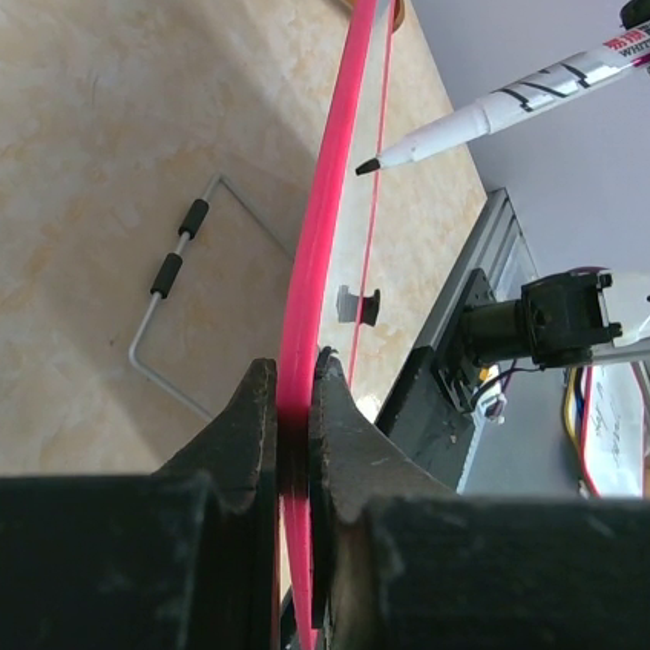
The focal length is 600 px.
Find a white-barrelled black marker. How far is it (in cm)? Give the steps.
Position in the image: (514, 94)
Edges: (561, 60), (577, 95)
Size in the image = sqrt((577 - 561)^2 + (95 - 60)^2) = 38 px
Actual size ≈ 1.0 cm
Depth = focal length * actual size / size in the image = 600 * 1.0 / 38 = 15.8 cm
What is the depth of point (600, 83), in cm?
15.5
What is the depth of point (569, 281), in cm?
55.2
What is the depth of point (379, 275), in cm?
54.1
